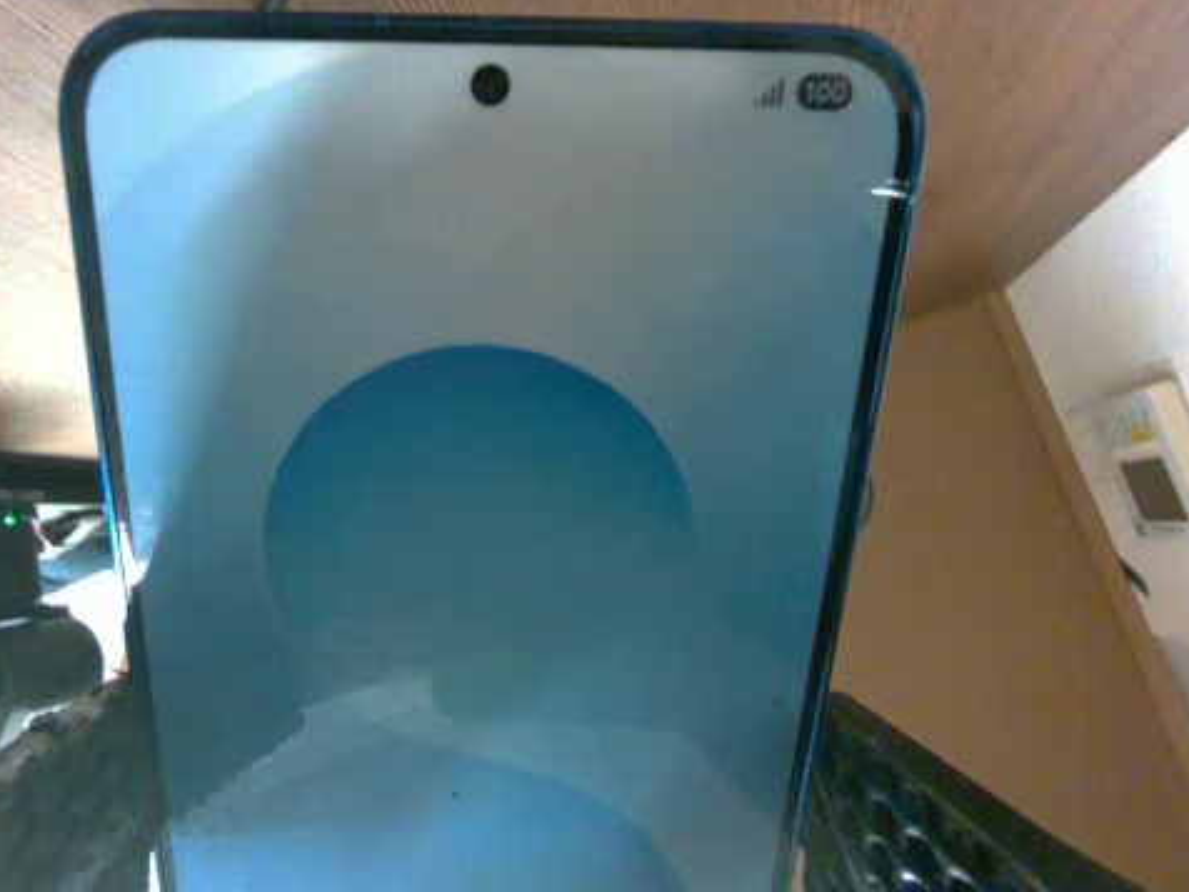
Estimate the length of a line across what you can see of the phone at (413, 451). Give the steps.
Real size ≈ 7.5 cm
Endpoints: (104, 450), (868, 454)
Apparent size = √((868 − 104)² + (454 − 450)²) = 764 px
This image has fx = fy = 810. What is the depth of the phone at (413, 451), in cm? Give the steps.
Distance from the camera = focal length × real size ÷ apparent size = 810 × 7.5 ÷ 764 = 8.0 cm
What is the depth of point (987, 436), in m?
0.825
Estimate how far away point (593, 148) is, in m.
0.070
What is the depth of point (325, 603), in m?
0.084
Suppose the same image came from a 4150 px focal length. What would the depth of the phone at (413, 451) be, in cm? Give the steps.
Distance from the camera = focal length × real size ÷ apparent size = 4150 × 7.5 ÷ 764 = 40.7 cm
